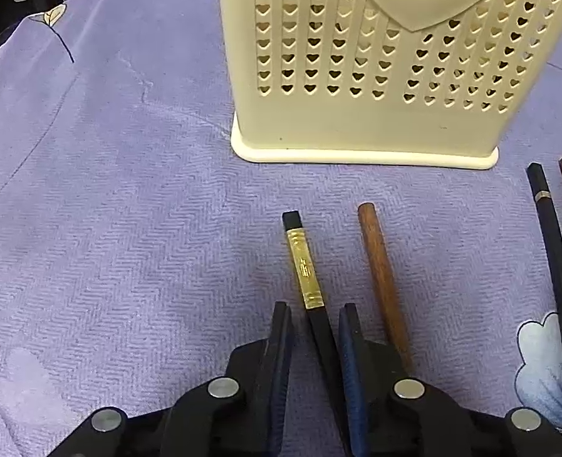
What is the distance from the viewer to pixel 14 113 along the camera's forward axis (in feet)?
0.64

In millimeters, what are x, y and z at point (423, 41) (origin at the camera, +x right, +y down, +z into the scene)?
(49, -66, 117)

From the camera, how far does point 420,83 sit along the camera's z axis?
132mm

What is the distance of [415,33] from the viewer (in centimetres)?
11.3

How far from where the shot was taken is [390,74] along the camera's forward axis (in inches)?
5.12

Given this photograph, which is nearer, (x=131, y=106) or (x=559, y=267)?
(x=559, y=267)

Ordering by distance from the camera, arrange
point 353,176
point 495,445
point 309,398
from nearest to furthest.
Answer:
point 495,445 → point 309,398 → point 353,176

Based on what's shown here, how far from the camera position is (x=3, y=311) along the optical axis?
127 mm

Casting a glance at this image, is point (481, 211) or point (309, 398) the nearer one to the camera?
point (309, 398)

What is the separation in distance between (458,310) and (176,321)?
101 mm

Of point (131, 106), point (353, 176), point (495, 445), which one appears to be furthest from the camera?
point (131, 106)

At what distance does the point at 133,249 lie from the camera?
0.474 ft

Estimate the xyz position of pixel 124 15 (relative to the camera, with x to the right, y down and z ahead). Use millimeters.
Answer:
(-126, -163, 251)

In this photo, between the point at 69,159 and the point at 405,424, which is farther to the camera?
the point at 69,159

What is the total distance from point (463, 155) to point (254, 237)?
10.5 cm

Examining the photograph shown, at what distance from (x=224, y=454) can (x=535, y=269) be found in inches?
5.57

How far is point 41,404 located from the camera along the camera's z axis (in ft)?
0.36

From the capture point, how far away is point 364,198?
15.8 cm

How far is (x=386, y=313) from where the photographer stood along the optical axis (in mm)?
127

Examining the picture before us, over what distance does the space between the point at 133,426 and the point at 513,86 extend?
0.563ft

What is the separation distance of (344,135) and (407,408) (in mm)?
117

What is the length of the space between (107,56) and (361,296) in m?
0.22

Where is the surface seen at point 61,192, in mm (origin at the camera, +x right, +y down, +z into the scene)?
(-104, -16, 160)
